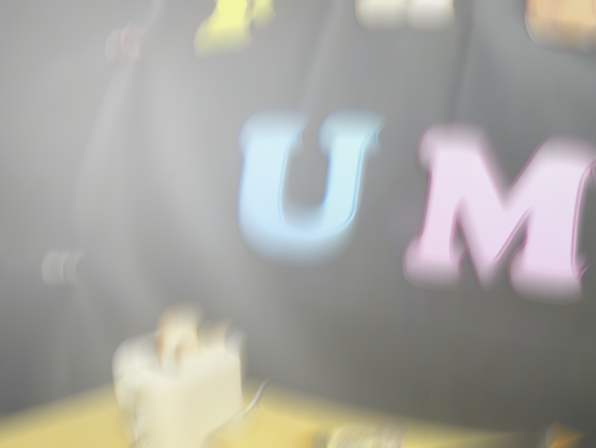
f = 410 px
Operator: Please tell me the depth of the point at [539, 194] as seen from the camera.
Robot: ~64.4 centimetres.
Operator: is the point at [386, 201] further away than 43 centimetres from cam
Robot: Yes.
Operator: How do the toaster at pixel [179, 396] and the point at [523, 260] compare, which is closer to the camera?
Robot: The toaster at pixel [179, 396].
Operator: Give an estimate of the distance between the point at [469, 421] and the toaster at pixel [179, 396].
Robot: ~53.0 centimetres.
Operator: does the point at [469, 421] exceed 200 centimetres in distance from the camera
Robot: No.
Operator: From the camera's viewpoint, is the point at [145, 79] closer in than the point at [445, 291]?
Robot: No.
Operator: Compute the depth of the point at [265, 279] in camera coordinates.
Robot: ~86.1 centimetres.
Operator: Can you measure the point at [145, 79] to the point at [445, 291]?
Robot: ~109.0 centimetres.
